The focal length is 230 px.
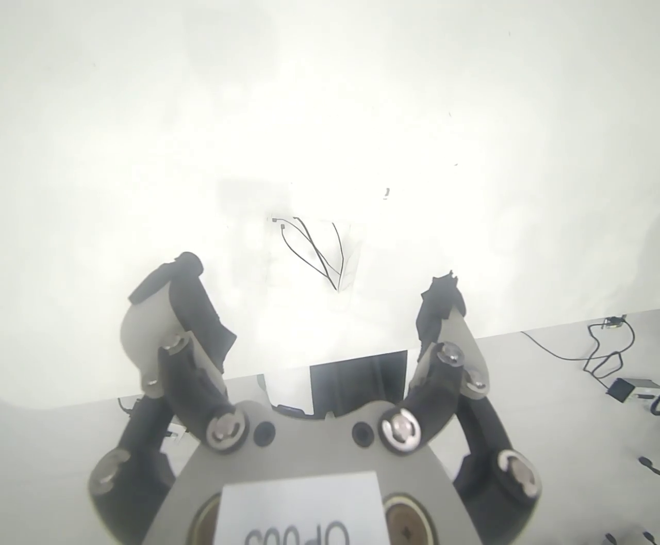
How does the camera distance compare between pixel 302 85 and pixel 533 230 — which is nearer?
pixel 302 85

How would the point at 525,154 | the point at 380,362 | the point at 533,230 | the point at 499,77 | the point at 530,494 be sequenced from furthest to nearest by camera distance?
the point at 380,362, the point at 533,230, the point at 525,154, the point at 499,77, the point at 530,494

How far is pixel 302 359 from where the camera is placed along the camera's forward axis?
11.90 inches

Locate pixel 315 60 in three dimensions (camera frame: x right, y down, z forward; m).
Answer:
(-0.002, -0.181, 0.198)

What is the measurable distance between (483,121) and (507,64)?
4.8 cm

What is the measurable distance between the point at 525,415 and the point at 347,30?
2.134m

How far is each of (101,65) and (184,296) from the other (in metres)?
0.227

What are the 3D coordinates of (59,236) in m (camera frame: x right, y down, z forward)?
(-0.249, -0.033, 0.222)

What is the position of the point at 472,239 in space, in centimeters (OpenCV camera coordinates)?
(18.4, -3.7, 27.3)

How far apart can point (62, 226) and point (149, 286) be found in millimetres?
219

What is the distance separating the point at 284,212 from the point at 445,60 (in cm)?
20.2

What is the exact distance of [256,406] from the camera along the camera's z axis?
2.55 inches

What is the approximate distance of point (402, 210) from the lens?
0.824 feet

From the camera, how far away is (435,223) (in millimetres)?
260

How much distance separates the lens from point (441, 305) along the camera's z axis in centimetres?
10.2

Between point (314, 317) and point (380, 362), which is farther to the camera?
point (380, 362)

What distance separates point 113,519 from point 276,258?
210mm

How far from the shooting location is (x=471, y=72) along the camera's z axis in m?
0.215

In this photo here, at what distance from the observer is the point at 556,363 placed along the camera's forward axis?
1329 mm

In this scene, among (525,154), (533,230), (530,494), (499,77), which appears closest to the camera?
(530,494)

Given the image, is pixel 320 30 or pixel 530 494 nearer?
pixel 530 494

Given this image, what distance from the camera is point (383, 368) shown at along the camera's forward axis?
2.440 feet

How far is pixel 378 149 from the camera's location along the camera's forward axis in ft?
0.748
